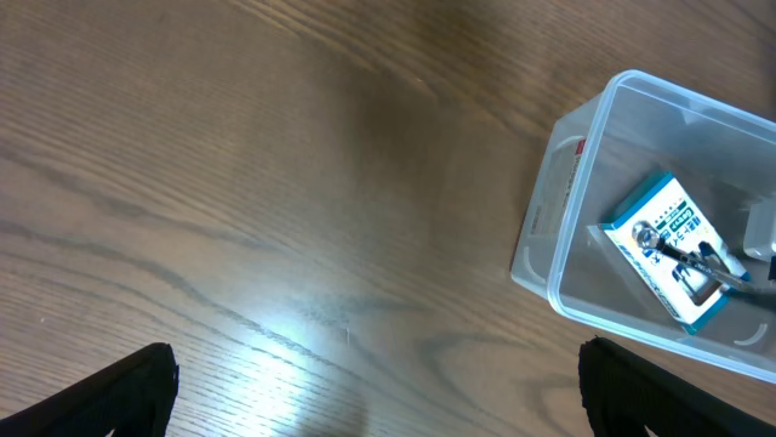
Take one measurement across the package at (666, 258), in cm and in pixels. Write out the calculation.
Actual size ≈ 7.7 cm
Edges: (643, 278), (710, 224)
Size in the image = √((710 - 643)² + (278 - 224)²) = 86 px
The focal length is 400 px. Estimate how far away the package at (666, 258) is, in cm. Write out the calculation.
Distance from the camera = focal length · actual size / size in the image = 400 · 7.7 / 86 = 35.8 cm
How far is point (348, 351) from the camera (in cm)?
35.2
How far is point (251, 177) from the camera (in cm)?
34.3
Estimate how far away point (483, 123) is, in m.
0.37
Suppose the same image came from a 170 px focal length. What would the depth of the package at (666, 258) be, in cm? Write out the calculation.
Distance from the camera = focal length · actual size / size in the image = 170 · 7.7 / 86 = 15.2 cm
